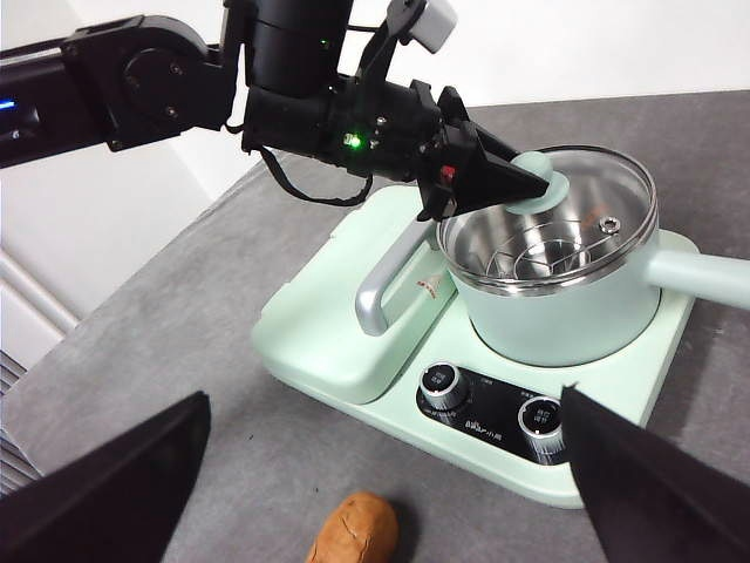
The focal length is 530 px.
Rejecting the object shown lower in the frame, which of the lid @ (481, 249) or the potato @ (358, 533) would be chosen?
the lid
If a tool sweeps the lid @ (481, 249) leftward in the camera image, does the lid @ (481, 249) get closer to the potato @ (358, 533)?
yes
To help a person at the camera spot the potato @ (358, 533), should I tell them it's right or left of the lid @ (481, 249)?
left
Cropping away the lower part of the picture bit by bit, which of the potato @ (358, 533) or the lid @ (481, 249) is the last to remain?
the lid
